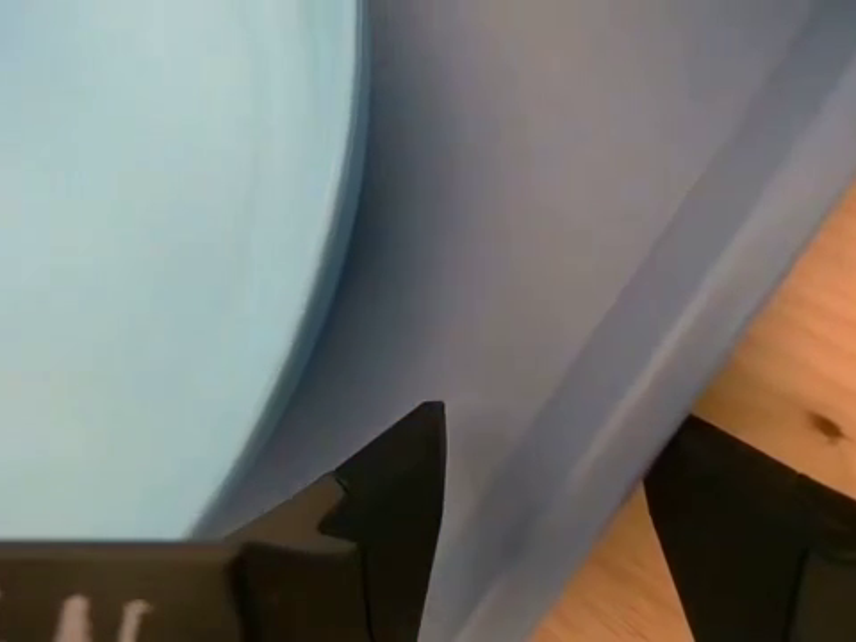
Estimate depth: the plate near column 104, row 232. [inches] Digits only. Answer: 6.3
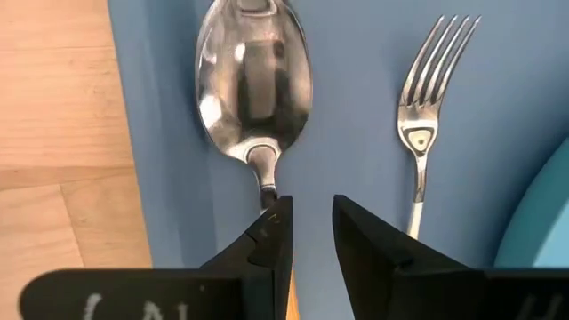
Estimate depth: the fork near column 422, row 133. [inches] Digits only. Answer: 5.4
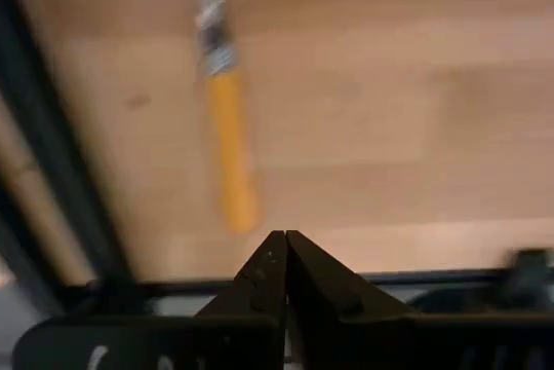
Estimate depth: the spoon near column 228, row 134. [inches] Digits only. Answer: 6.8
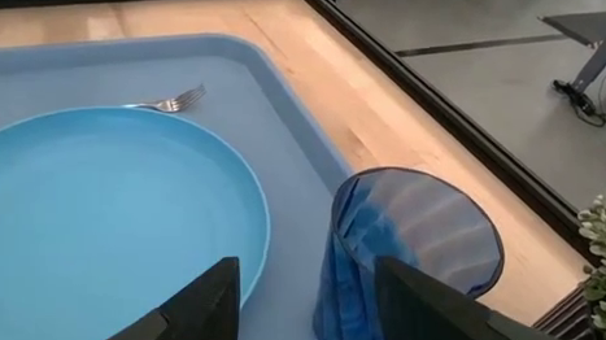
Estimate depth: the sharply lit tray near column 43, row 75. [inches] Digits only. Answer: 17.6
